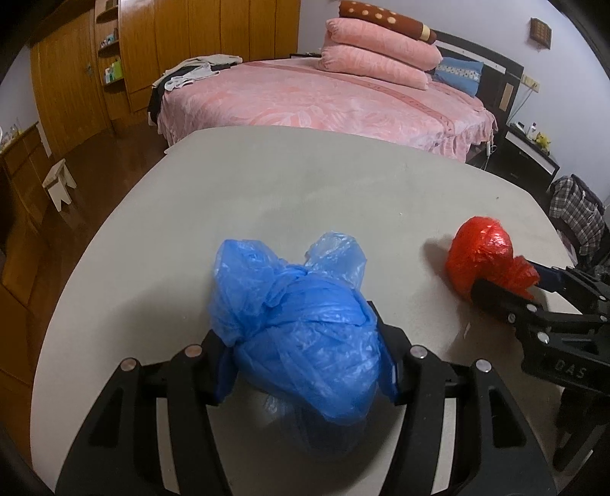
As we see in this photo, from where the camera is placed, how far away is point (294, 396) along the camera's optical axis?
0.227ft

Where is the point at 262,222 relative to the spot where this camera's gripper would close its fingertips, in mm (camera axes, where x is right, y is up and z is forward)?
(-32, 55, 35)

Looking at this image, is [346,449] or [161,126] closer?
[346,449]

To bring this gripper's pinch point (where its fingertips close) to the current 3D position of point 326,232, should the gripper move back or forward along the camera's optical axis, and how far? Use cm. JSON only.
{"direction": "forward", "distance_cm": 3.0}

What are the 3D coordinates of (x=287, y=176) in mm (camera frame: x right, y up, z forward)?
(-18, 67, 205)

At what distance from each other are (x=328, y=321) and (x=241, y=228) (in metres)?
0.102

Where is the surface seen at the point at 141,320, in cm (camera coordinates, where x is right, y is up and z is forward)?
(-9.9, -4.2, 11.0)

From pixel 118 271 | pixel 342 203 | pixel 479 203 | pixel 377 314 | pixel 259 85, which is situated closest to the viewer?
pixel 377 314

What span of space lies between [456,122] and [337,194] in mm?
905

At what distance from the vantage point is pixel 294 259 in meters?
0.146

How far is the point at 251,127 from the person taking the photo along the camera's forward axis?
28.0cm

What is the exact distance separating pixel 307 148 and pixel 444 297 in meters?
0.201

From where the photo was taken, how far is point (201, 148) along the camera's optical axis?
0.784 feet

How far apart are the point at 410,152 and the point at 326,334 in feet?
0.882

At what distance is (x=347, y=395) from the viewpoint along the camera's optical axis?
6.8 cm

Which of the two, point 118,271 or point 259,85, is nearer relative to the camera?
point 118,271

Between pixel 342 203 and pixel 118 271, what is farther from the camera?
pixel 342 203

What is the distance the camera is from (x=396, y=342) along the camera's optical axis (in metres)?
0.083

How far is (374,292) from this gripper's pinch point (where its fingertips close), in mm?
41

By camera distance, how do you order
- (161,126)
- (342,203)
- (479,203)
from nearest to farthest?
(342,203)
(479,203)
(161,126)

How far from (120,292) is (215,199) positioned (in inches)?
4.16

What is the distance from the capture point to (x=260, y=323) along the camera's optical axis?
84 mm

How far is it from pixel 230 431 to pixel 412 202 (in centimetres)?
21.6

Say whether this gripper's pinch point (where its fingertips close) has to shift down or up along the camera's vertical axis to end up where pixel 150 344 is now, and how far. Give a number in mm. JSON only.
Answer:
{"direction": "down", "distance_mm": 18}

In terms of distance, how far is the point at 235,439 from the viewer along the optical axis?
0.258 feet

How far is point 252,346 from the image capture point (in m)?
0.079

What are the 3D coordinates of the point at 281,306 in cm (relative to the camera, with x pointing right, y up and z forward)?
(-1.0, -2.1, 8.9)
